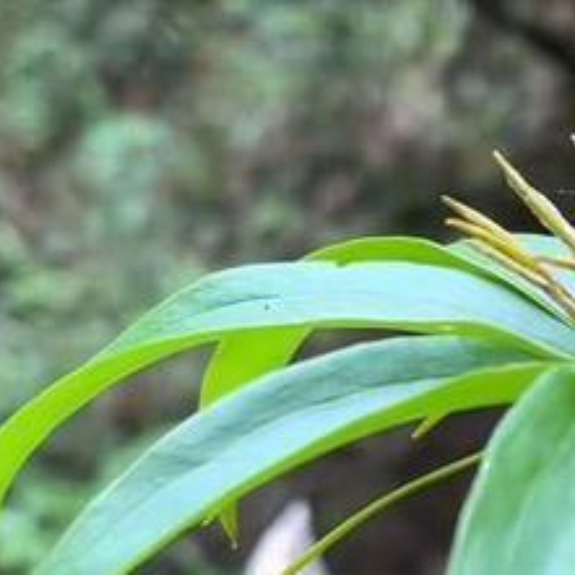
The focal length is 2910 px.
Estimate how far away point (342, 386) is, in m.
0.31
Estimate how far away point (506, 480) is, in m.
0.28
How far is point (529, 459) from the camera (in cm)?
28.1
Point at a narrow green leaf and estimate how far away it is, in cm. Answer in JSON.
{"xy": [287, 342], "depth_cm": 34.6}
